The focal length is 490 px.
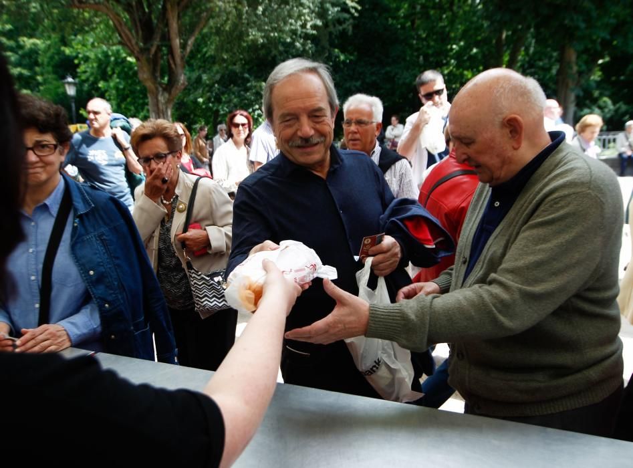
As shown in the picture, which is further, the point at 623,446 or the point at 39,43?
the point at 39,43

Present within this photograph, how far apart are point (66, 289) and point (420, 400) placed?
1.98 meters

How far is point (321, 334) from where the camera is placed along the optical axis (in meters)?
1.46

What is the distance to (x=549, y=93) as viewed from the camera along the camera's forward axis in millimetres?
21016

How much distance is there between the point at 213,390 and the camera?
846mm

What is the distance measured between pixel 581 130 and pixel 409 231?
23.4 feet

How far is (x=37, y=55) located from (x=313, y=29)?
88.2 ft

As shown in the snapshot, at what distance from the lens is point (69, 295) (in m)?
2.02

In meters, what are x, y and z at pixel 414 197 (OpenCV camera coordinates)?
(0.76, -0.28, 3.81)

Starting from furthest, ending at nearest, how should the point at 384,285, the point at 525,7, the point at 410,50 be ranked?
the point at 410,50, the point at 525,7, the point at 384,285

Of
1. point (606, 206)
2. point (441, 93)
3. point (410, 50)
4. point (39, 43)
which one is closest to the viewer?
point (606, 206)

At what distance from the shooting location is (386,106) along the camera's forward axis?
2172 centimetres

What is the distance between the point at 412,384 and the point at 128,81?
23.6 m

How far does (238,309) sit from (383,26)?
875 inches

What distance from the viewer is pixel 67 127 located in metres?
2.12

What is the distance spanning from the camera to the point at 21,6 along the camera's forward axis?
13336 mm

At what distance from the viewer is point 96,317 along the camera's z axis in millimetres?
2037

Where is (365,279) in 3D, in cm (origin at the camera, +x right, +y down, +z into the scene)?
(19, 18, 193)

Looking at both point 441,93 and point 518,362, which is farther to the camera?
point 441,93

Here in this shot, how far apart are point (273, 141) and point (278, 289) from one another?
15.8 feet

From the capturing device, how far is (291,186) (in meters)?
2.03

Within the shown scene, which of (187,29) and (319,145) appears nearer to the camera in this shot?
(319,145)

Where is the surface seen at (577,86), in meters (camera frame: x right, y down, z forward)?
(8.65, -4.89, 16.28)
